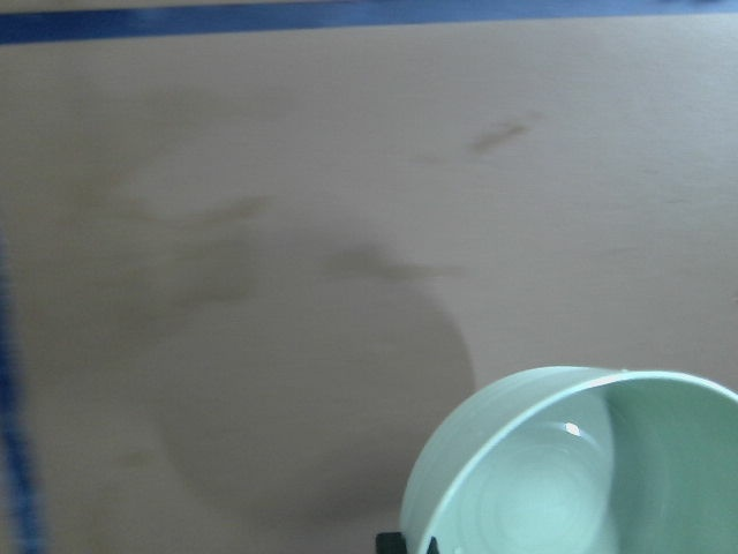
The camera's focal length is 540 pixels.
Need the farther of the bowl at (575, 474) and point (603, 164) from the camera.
point (603, 164)

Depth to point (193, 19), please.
Depth: 195 millimetres.

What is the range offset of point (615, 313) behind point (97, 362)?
Depth difference is 64 millimetres.

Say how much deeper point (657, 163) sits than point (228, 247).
By about 54 millimetres.

